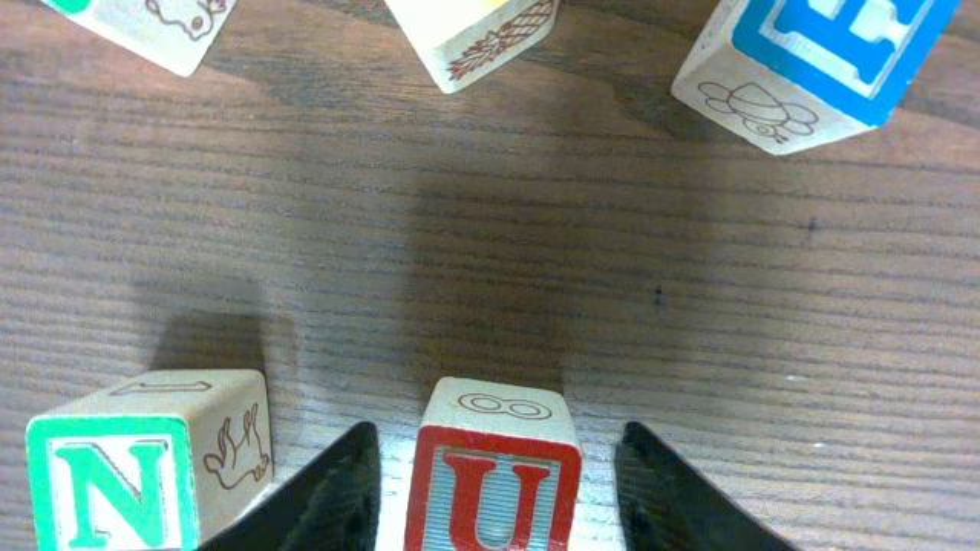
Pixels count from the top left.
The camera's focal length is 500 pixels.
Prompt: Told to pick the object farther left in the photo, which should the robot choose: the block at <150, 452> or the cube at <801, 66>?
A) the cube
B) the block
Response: B

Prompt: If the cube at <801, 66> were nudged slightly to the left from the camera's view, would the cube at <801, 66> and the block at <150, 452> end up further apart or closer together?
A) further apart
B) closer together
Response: B

